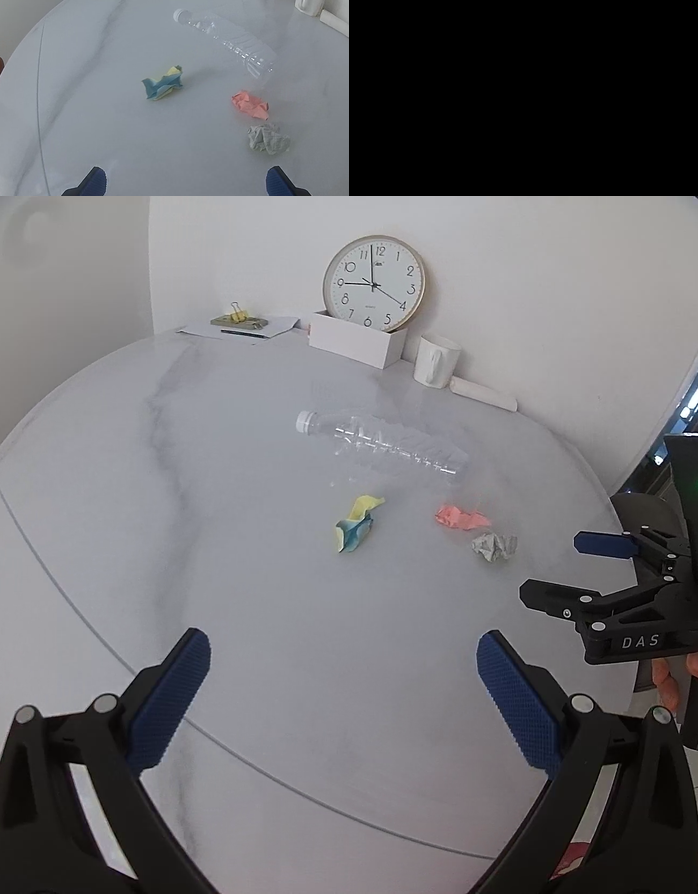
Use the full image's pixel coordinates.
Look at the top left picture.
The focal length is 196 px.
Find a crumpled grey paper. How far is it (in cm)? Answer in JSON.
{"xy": [267, 139], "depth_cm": 22.5}
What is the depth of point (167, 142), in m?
0.264
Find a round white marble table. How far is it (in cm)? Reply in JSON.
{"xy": [91, 127], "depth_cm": 28.7}
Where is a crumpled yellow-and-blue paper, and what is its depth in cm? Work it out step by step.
Location: (162, 84)
Endpoints: (146, 91), (181, 76)
Apparent size = √((181 − 146)² + (91 − 76)²) = 38 px
Physical size ≈ 5.9 cm
Distance from the camera = focal length × physical size / apparent size = 196 × 5.9 / 38 = 30.4 cm
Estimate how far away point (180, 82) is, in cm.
30.1
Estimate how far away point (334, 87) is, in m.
0.284
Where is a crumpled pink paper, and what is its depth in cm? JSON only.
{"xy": [250, 104], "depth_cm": 25.6}
